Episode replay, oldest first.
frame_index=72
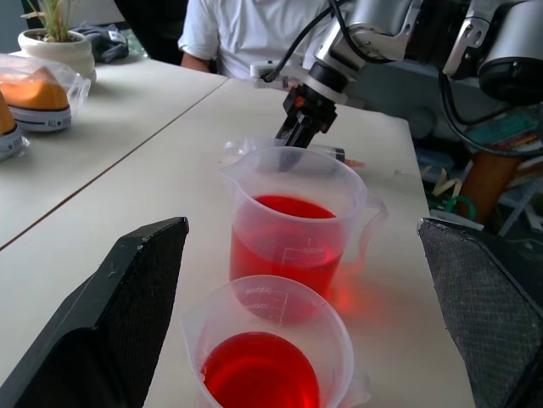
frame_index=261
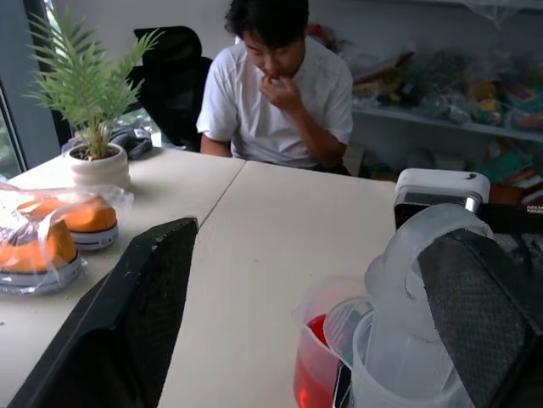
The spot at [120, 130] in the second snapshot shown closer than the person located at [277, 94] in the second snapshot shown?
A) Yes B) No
A
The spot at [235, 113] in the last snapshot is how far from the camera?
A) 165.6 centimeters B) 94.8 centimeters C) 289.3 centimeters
B
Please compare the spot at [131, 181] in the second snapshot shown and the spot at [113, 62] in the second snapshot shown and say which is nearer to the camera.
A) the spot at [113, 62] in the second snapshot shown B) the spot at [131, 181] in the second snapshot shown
A
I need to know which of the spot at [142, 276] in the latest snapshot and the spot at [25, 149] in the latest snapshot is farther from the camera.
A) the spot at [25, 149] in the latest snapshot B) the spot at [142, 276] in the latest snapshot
A
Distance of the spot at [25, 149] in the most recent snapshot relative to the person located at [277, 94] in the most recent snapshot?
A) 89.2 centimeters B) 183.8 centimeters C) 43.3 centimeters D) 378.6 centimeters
A
